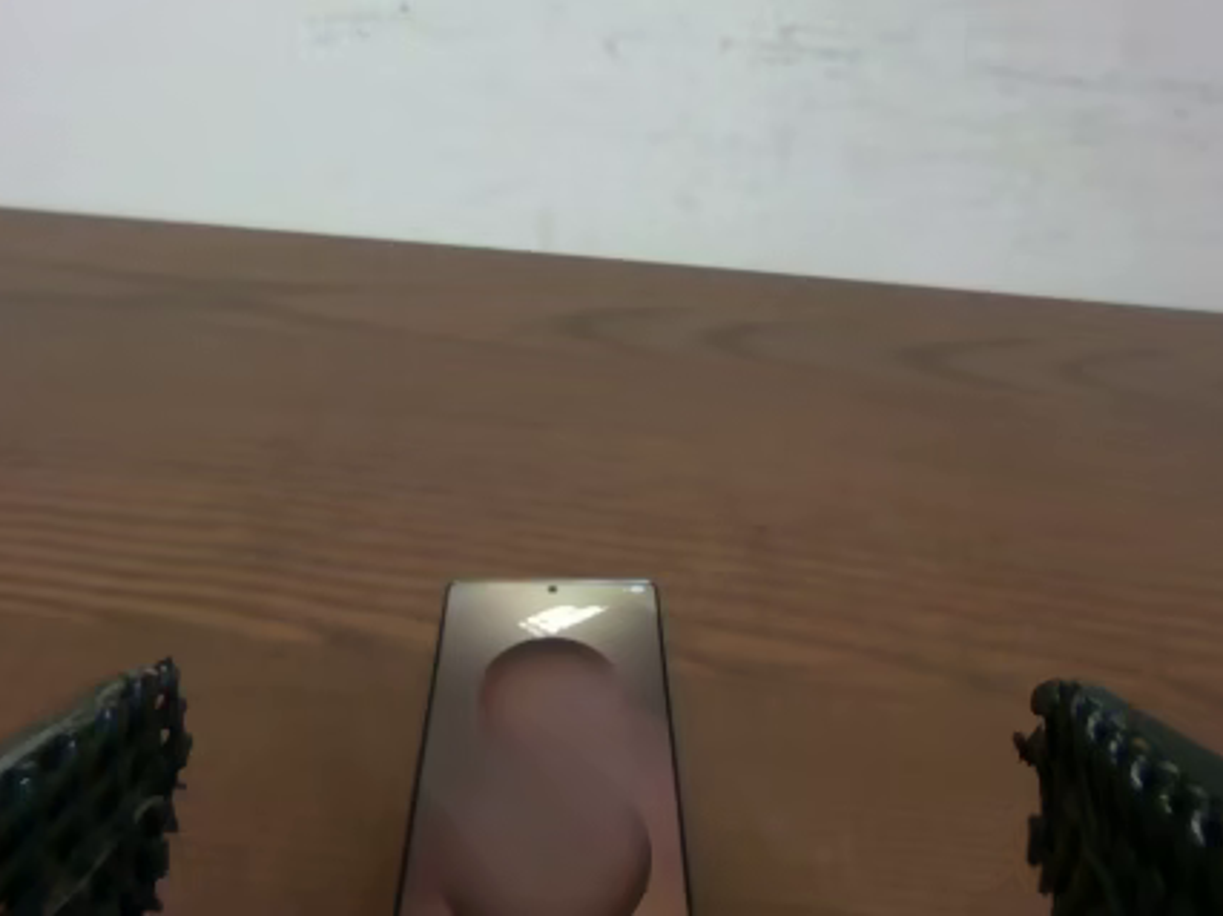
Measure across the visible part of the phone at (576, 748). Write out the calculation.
True span ~ 7.5 cm
Edges: (423, 748), (673, 748)
Span in pixels = 673 - 423 = 250 px
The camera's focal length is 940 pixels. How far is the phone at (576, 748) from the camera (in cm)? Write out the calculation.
Distance from the camera = focal length * true span / span in pixels = 940 * 7.5 / 250 = 28.2 cm
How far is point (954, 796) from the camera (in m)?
0.28
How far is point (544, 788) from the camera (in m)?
0.27
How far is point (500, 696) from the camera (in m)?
0.30
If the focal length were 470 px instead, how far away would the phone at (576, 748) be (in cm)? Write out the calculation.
Distance from the camera = focal length * true span / span in pixels = 470 * 7.5 / 250 = 14.1 cm
